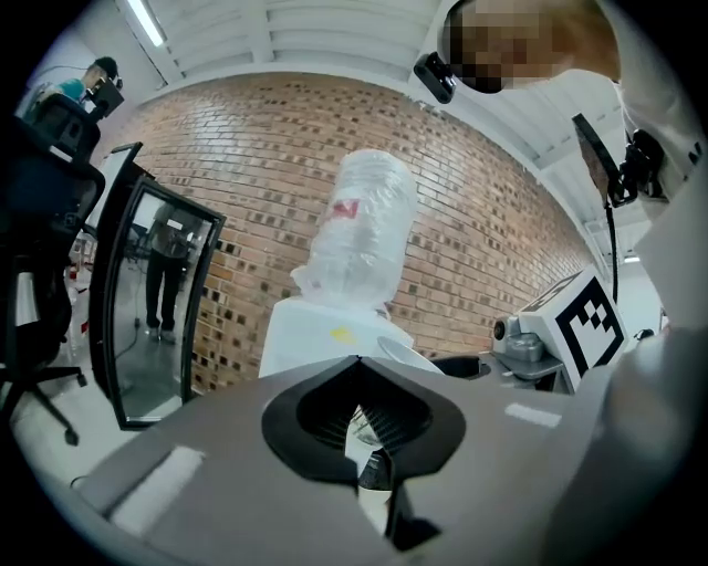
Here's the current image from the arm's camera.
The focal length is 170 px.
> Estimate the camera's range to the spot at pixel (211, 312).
~25.2 inches
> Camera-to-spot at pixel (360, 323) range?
~12.3 inches
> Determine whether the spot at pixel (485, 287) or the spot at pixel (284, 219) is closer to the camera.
the spot at pixel (284, 219)
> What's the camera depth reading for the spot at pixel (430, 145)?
~32.4 inches
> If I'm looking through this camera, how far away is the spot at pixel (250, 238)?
~26.7 inches
